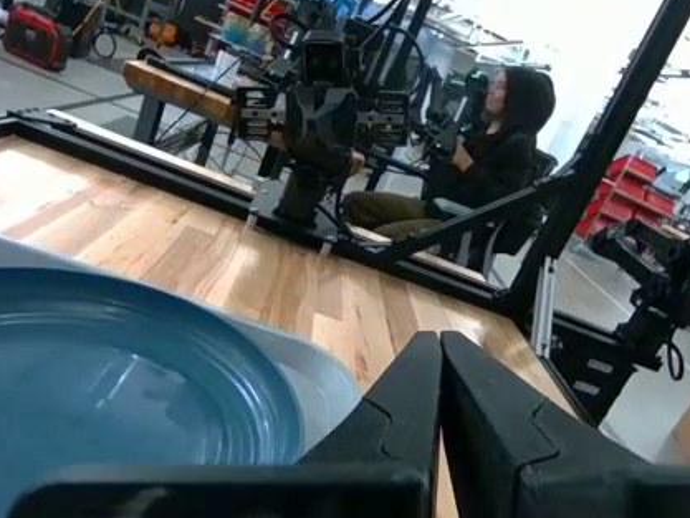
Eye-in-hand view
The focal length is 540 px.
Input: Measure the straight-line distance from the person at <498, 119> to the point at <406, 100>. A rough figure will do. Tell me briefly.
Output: Just about 61 inches.
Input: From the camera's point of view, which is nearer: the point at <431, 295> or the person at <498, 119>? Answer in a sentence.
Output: It's the point at <431, 295>.
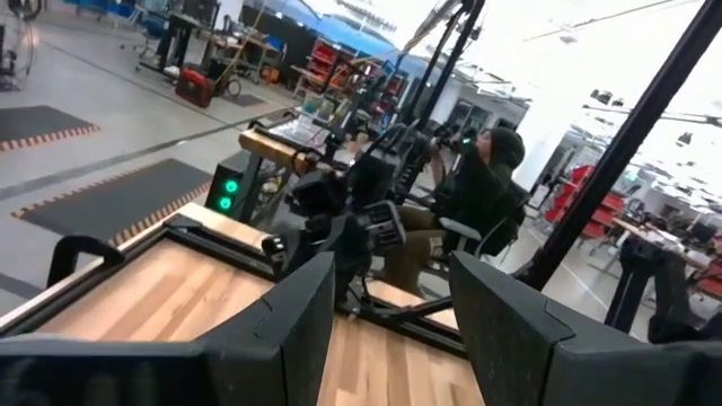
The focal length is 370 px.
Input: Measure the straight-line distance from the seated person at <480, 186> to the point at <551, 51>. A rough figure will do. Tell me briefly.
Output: Just about 157 inches.
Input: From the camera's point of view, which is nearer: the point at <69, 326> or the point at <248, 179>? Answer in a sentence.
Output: It's the point at <69, 326>.
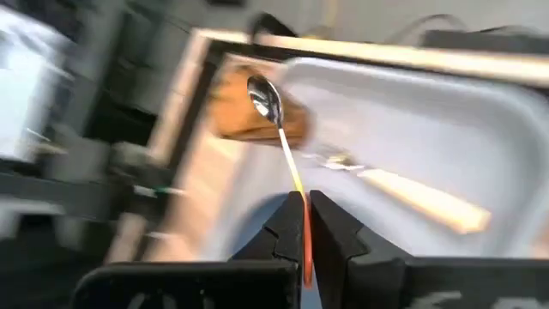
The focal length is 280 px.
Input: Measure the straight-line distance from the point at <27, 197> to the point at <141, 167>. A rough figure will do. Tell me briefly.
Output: Just about 9 inches.
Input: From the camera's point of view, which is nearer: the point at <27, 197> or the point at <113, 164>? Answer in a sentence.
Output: It's the point at <27, 197>.
